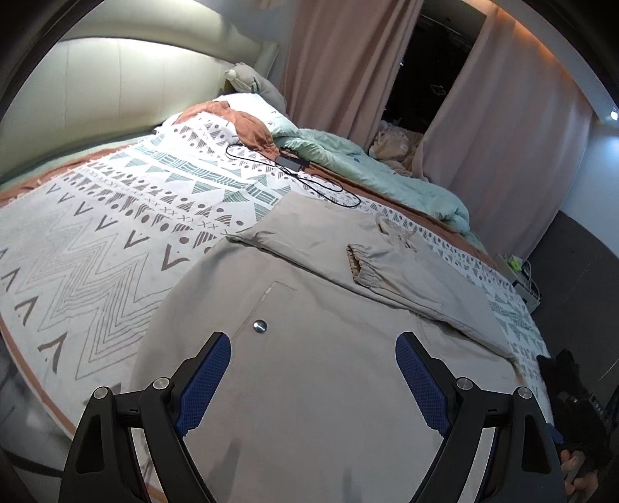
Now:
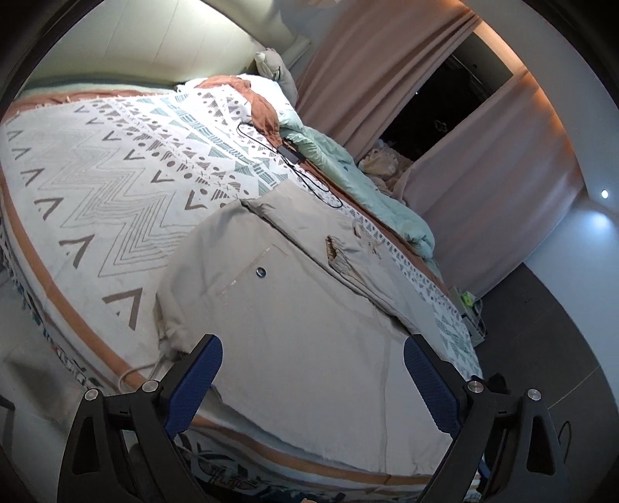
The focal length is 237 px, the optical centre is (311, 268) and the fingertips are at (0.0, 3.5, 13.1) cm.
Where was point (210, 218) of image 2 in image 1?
[186, 276]
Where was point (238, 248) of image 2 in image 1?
[227, 302]
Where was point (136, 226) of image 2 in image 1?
[108, 308]
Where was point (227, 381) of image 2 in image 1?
[222, 478]
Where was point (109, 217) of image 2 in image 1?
[82, 305]
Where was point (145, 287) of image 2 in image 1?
[124, 381]
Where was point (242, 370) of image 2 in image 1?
[240, 458]
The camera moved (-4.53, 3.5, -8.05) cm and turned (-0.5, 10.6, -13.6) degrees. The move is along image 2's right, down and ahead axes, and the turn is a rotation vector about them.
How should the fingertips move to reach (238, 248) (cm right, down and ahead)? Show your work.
In image 1: (227, 302)
Lens distortion: small
Without the rotation = (227, 302) rotated by (0.5, -10.6, 13.6) degrees = (168, 275)
Parallax in x = 168 - 238 = -70 px
Pixels from centre = 168 - 311 = -143 px
Depth = (focal length * move right - pixels from centre * move ahead) / parallax = (237 * (-4.53) - (-143) * (-8.05)) / (-70) = (-1073.61 - 1151.15) / (-70) = -2224.76 / (-70) = 31.8 cm
Right of the camera ~ -10.1 cm
Down from the camera ~ -2.7 cm
Offset = (right, down, depth) - fingertips = (-10.1, -2.7, 31.8) - (0.0, 3.5, 13.1) = (-10.1, -6.2, 18.7) cm
Would closing now pinch that exact spot? no
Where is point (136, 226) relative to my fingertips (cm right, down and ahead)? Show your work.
In image 1: (108, 308)
Lens distortion: too large to triangulate
Depth ~ 21.9 cm
Right of the camera ~ -20.4 cm
Down from the camera ~ -4.9 cm
Offset = (right, down, depth) - fingertips = (-20.4, -4.9, 21.9) - (0.0, 3.5, 13.1) = (-20.4, -8.4, 8.8) cm
Would closing now pinch that exact spot? no
